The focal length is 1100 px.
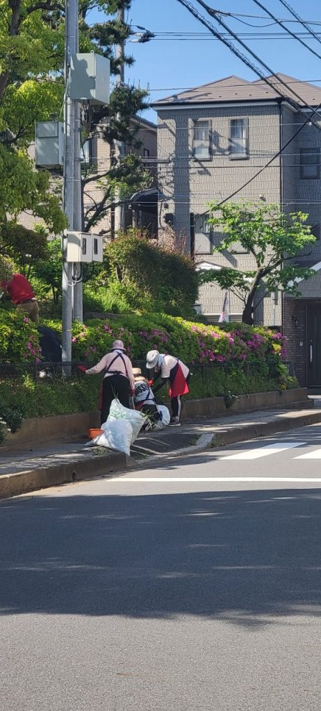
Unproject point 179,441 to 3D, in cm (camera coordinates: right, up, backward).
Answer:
(33, -147, -1888)

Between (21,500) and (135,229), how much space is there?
60.4ft

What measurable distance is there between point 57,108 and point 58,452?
8.43 metres

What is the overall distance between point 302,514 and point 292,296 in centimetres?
3462

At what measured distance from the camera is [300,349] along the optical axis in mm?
46875

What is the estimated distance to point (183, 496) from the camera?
1209 cm

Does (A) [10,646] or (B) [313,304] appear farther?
(B) [313,304]

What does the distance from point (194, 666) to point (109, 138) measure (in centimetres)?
2902

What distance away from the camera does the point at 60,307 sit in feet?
80.4

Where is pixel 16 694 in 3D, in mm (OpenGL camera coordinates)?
(-677, -1594, -5184)

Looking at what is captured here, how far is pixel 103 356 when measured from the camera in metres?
19.4

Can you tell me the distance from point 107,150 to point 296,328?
10801mm

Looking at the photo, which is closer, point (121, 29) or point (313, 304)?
point (121, 29)

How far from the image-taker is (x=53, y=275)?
25.4m

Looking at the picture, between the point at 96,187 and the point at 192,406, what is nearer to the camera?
the point at 192,406

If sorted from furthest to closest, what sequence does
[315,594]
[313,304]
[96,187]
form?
[313,304]
[96,187]
[315,594]

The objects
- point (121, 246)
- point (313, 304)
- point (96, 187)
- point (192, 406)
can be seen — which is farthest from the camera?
point (313, 304)

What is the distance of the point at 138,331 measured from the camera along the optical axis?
22.5m

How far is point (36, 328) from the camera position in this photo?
62.9 feet

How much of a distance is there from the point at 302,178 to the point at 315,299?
5.09 m

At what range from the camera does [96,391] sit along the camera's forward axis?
19797 millimetres

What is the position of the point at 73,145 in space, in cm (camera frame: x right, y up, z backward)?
(-151, 366, -1925)

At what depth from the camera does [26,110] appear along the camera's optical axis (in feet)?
69.9
